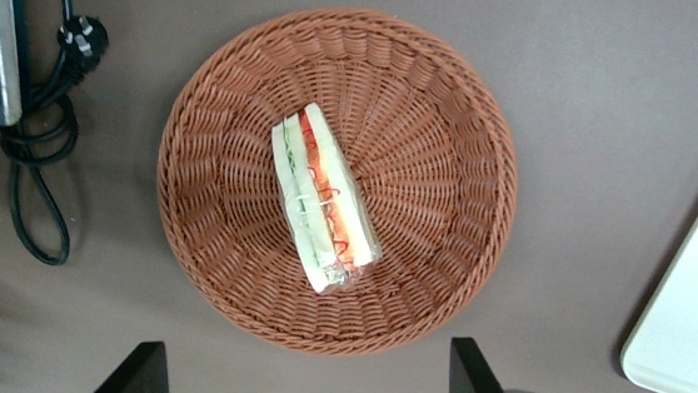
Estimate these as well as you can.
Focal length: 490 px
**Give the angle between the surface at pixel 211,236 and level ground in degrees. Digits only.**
57

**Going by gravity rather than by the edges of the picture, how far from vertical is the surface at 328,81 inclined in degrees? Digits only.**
81

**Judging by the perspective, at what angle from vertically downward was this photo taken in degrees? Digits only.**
15

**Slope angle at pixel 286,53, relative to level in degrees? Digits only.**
58

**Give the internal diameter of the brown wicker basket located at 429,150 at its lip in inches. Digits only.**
10.7

